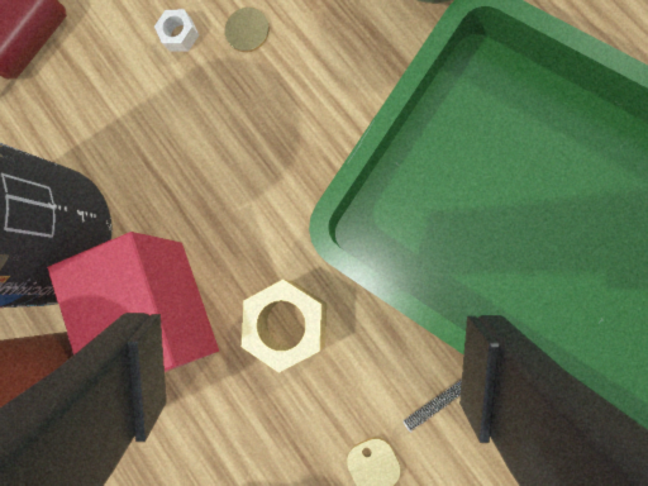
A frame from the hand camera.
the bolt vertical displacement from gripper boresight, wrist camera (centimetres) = 5.4 down
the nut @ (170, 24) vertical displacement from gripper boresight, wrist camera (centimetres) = 10.1 up
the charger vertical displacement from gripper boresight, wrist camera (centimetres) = 9.8 up
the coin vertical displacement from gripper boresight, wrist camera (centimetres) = 9.8 up
